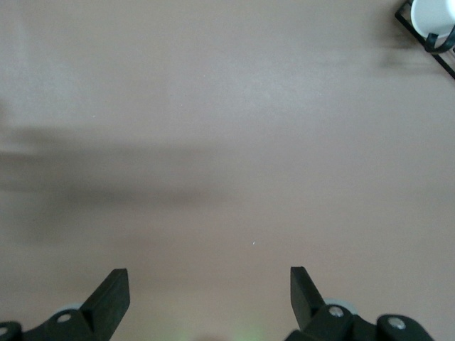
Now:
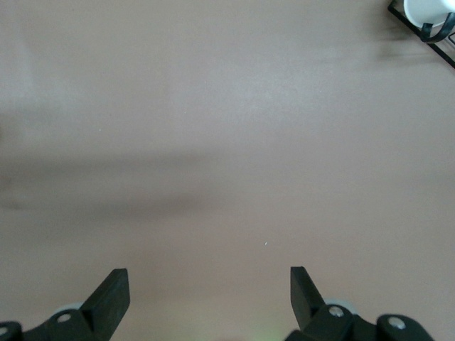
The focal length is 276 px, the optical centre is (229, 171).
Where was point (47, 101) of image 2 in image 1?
[42, 82]
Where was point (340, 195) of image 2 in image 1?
[332, 200]
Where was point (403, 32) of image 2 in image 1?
[408, 40]
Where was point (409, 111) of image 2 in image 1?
[408, 121]
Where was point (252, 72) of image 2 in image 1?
[253, 69]
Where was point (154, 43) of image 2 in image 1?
[155, 32]
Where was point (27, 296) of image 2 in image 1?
[9, 278]
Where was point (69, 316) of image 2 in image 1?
on the gripper
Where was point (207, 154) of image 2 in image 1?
[201, 149]
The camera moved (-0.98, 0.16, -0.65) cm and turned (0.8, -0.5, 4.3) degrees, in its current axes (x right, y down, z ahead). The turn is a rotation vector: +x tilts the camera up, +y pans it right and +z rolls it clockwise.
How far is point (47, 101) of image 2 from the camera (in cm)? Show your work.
Same point in image 1: (42, 82)
Lens distortion: small
With the camera's turn undone = (42, 82) rotated by (-0.8, 0.5, -4.3) degrees = (40, 101)
Parallax in x = 40 - 47 = -7 px, too small to triangulate
Estimated depth ~ 56.3 cm
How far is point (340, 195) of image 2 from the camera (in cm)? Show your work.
Same point in image 1: (332, 200)
Lens distortion: small
With the camera's turn undone = (332, 200) rotated by (-0.8, 0.5, -4.3) degrees = (337, 196)
Parallax in x = 337 - 340 = -3 px, too small to triangulate
Estimated depth ~ 61.8 cm
